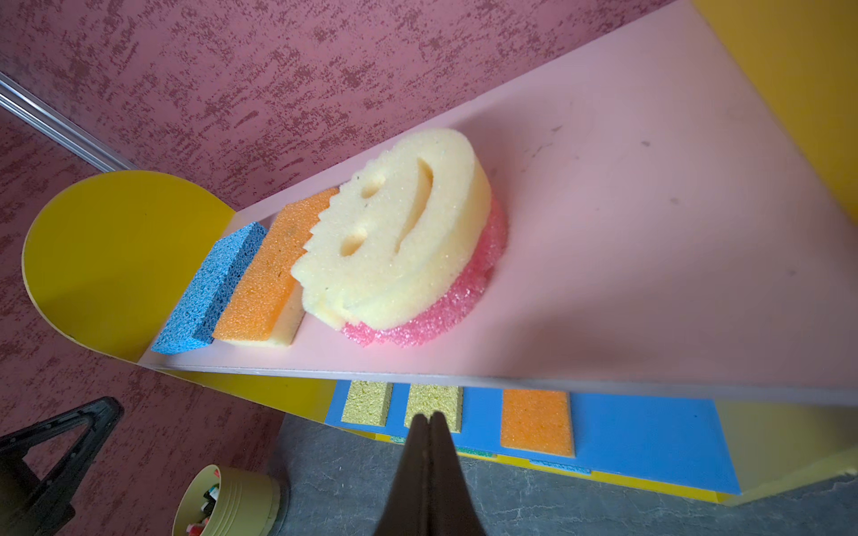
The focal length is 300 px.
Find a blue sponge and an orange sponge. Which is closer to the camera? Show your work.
Blue sponge: at (195, 317), depth ≈ 25.6 cm
Orange sponge: at (537, 421), depth ≈ 31.2 cm
Comparison: 25.6 < 31.2
Answer: blue sponge
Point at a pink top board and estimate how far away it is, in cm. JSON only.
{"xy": [677, 272], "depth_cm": 9.8}
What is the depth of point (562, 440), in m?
0.292
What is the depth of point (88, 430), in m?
0.213
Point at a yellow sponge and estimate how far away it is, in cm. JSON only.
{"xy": [430, 399], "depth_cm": 39.4}
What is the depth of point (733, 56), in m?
0.129
